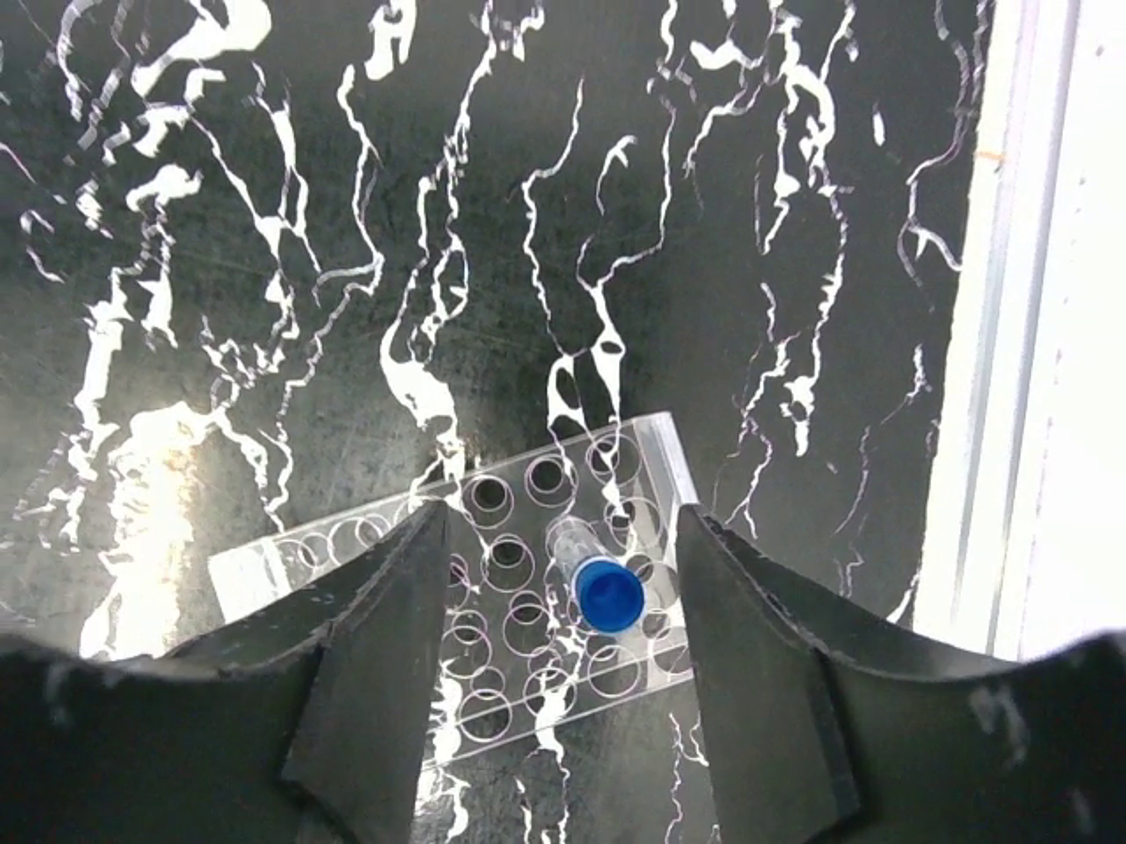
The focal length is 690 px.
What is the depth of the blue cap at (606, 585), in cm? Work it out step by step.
Real size ~ 1.6 cm
Opposite edges: (595, 558), (624, 629)
Size in pixels = sqrt((624 - 595)**2 + (629 - 558)**2) = 77 px
Distance = focal length * real size / size in pixels = 690 * 1.6 / 77 = 14.3 cm
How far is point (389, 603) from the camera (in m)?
0.098
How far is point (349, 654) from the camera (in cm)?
8.1
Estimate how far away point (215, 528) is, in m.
0.219
